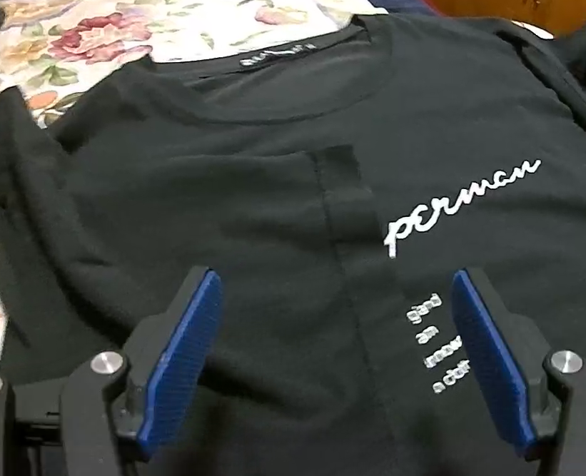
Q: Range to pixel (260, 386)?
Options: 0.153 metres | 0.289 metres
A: 0.153 metres
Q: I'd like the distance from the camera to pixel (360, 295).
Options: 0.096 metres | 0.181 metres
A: 0.181 metres
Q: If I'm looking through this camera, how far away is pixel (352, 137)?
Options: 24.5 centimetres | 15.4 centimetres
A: 24.5 centimetres
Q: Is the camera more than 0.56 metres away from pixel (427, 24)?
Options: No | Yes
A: No
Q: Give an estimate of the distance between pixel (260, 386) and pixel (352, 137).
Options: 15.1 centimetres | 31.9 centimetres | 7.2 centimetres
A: 15.1 centimetres
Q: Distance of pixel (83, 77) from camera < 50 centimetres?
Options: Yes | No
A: No
